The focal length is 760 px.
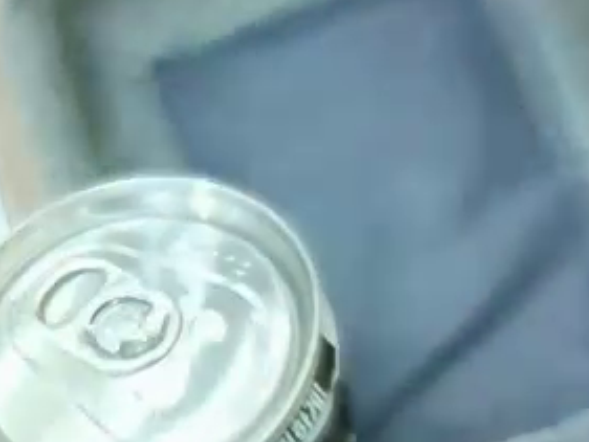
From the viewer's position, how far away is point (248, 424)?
102 mm

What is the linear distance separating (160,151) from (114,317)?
22.4 centimetres

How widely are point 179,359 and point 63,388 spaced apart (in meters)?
0.018

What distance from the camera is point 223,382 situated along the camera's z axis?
0.106m

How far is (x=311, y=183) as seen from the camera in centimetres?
32.5

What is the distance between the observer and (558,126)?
313 millimetres

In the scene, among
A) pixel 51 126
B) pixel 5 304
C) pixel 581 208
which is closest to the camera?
pixel 5 304

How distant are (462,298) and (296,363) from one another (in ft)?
0.723

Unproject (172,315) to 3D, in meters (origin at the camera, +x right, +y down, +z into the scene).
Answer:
(-0.018, 0.014, 0.112)

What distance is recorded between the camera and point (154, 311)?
113mm

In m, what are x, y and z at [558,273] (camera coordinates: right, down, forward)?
(0.113, 0.021, 0.311)

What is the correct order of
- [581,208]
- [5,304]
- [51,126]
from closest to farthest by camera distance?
[5,304] → [51,126] → [581,208]

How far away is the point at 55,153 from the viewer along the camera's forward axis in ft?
0.866

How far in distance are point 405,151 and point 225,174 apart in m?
0.078

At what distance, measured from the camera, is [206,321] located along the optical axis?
0.112 meters

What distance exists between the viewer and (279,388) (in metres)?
0.104

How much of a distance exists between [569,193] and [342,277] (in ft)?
0.340

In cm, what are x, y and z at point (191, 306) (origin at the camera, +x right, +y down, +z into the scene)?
(-1.5, 1.3, 11.3)

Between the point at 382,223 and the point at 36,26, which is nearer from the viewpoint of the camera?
the point at 36,26

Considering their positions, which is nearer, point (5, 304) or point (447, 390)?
point (5, 304)

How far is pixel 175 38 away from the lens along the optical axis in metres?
0.332

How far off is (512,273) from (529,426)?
0.214 feet
